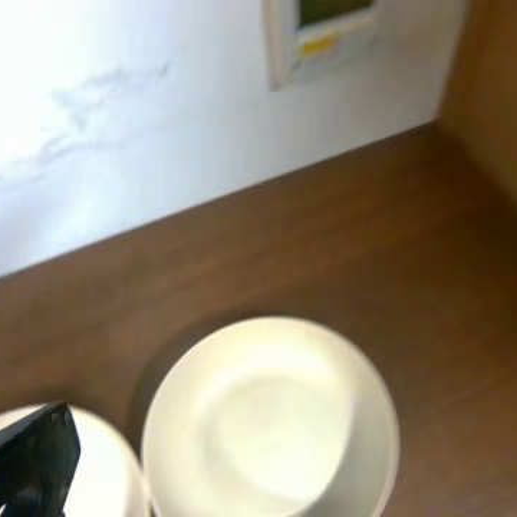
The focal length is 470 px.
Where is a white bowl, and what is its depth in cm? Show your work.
Pixel: (270, 437)
Edge pixels: (147, 417), (395, 417)
Size in the image = 395 - 147 = 248 px
Real size ≈ 20.7 cm
Depth = focal length × real size / size in the image = 470 × 20.7 / 248 = 39.2 cm
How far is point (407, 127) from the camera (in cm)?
62.2
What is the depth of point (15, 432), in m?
0.078
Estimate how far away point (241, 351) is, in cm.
43.3
